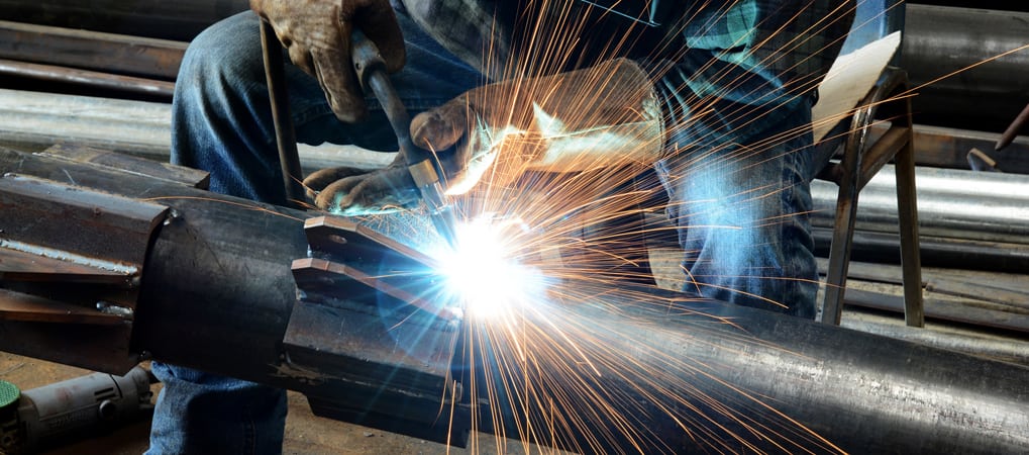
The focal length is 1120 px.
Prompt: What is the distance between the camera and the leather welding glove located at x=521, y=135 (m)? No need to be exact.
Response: 1.06 m

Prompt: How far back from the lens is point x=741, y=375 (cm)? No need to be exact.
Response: 76 cm

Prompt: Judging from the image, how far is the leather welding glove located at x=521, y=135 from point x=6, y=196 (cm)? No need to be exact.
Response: 45 cm

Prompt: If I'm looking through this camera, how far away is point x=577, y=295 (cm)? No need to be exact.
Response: 81 cm

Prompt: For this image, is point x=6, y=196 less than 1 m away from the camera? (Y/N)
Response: Y

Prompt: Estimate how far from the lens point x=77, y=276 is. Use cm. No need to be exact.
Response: 78 cm

